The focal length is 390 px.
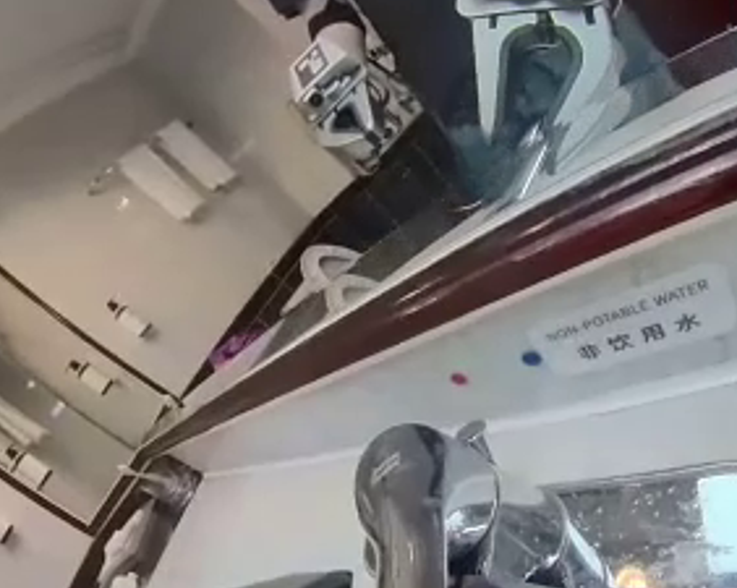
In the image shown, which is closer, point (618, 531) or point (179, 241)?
point (618, 531)

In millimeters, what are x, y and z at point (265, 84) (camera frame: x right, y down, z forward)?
(-455, -924, 1675)

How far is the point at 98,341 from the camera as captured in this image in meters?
1.221

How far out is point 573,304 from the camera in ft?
0.570

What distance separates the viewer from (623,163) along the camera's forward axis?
134 millimetres

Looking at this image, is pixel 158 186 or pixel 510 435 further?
pixel 158 186

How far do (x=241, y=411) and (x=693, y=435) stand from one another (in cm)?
39.8

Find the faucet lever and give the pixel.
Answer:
(409, 557)

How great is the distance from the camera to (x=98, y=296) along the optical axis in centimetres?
127.1

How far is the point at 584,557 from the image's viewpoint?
0.478 feet

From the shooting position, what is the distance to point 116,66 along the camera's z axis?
160.4 cm

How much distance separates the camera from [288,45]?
5.112 feet

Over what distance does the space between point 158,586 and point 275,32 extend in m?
1.870

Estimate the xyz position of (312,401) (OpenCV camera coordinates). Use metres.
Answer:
(-0.050, 0.092, 0.332)

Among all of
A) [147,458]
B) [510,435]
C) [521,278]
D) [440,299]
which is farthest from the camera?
[147,458]

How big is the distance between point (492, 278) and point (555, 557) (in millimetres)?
140

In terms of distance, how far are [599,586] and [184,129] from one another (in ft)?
6.481

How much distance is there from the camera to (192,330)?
4.755 feet
